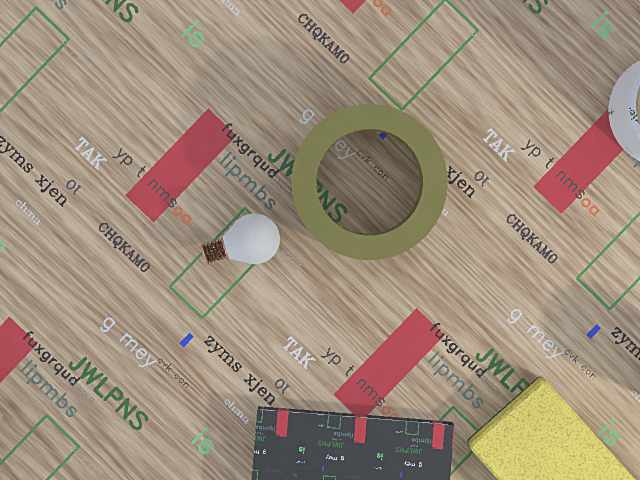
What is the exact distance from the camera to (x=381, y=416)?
1.440 metres

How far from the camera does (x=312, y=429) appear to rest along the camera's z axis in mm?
1419

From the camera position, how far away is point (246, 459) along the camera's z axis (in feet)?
4.731

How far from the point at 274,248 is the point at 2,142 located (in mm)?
216

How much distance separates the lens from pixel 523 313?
1.438 m

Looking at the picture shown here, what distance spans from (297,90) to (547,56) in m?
0.185

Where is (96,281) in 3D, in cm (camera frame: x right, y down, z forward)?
(-16.4, 3.1, 143.8)

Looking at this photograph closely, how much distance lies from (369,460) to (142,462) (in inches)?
6.63

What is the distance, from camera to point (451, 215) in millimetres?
1436

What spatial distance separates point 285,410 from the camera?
144.0 centimetres

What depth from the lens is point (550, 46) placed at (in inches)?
56.38

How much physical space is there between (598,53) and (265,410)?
1.172 feet

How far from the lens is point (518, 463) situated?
4.635 feet

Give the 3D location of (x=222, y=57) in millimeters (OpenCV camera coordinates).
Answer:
(-72, -134, 1432)

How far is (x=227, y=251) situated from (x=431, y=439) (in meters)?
0.202

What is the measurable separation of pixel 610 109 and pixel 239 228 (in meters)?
0.283

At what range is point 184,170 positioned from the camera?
1435 millimetres

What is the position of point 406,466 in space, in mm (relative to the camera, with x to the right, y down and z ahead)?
(63, 165, 1420)
